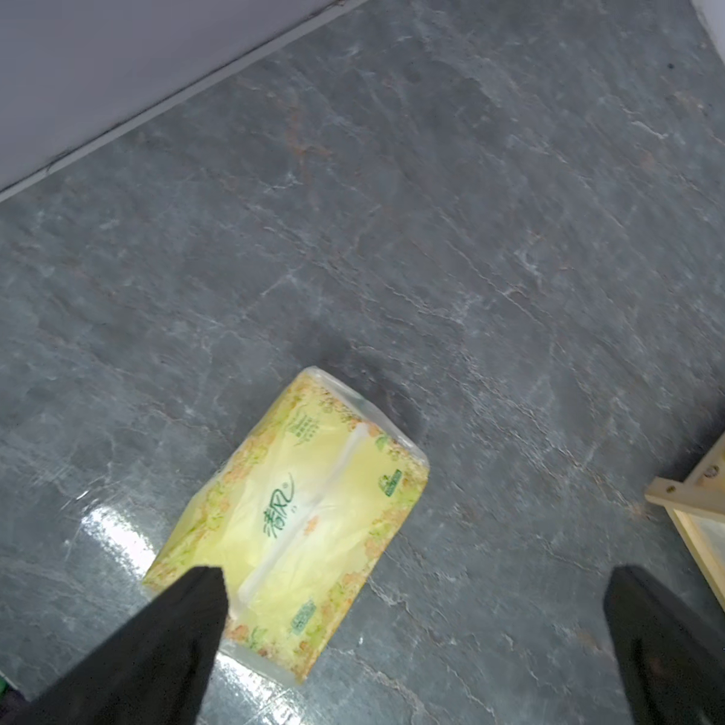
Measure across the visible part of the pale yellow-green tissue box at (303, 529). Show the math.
Real span ~ 9.6 cm
Edge pixels: (216, 474), (369, 572)
Span in pixels = sqrt((369 - 216)**2 + (572 - 474)**2) = 182 px
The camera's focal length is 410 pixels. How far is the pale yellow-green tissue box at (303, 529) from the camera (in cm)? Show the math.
Distance = focal length * real span / span in pixels = 410 * 9.6 / 182 = 21.6 cm
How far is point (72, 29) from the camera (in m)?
0.215
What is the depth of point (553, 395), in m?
0.316
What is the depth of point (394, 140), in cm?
29.3
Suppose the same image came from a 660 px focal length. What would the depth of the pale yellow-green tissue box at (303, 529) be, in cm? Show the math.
Distance = focal length * real span / span in pixels = 660 * 9.6 / 182 = 34.8 cm
